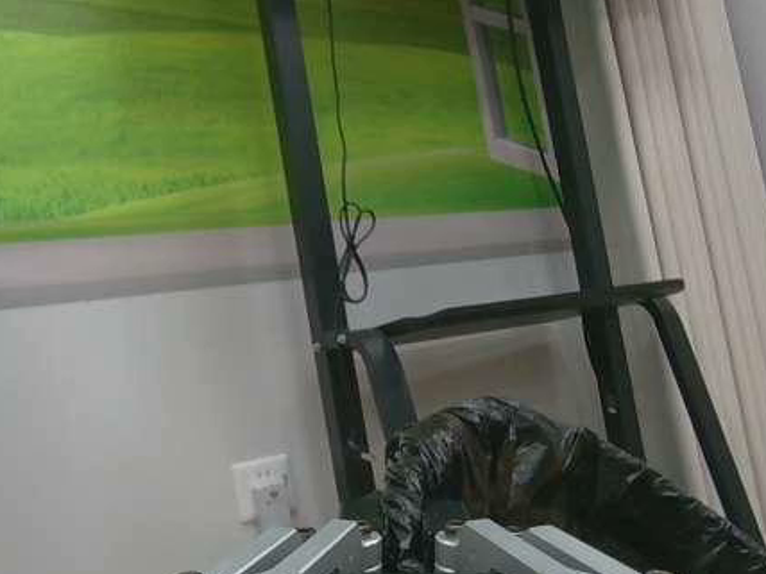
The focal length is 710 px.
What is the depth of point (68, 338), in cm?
92.0
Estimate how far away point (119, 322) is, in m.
0.950
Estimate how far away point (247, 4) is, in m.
1.082
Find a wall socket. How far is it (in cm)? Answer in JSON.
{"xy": [263, 476], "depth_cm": 100.5}
